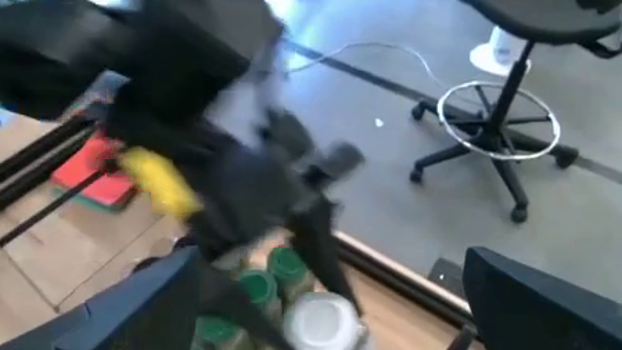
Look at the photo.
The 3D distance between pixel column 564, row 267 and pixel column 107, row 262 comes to 1.51 meters.
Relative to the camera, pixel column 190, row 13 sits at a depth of 0.21 meters.
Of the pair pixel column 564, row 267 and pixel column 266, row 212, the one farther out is pixel column 564, row 267.
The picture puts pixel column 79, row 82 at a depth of 0.24 meters.
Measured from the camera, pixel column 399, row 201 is 1.74 meters away.
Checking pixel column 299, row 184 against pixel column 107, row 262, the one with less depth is pixel column 299, row 184.
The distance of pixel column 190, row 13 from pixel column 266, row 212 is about 0.12 meters.
